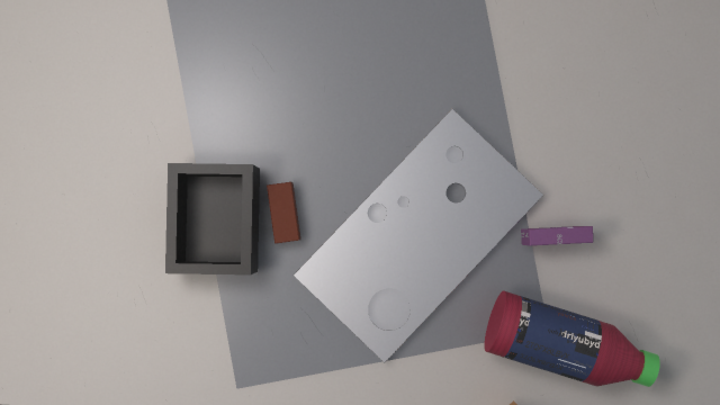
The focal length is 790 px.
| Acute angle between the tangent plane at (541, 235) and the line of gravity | 89 deg |
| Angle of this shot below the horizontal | 88 deg |
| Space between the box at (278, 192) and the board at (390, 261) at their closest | 0.017 m |
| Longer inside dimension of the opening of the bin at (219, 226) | 0.078 m |
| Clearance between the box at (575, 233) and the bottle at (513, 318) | 0.045 m |
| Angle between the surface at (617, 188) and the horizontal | 0 deg |
